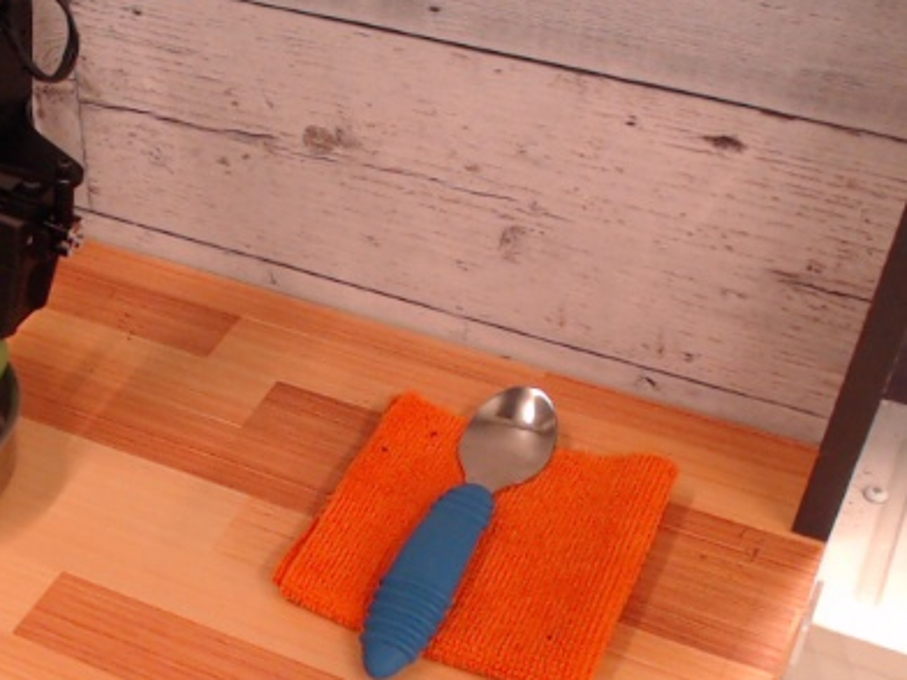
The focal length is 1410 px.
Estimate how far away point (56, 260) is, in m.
0.471
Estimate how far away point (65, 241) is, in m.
0.444
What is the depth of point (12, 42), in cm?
43.8
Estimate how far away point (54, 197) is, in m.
0.438
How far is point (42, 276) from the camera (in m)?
0.477
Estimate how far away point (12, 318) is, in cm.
46.5
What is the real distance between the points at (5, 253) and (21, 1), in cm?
7.7
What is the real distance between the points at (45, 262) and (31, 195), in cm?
3.5
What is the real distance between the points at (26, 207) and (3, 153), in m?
0.017
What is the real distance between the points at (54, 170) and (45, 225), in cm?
1.9
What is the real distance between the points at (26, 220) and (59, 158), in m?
0.022
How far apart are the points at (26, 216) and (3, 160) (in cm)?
1.8
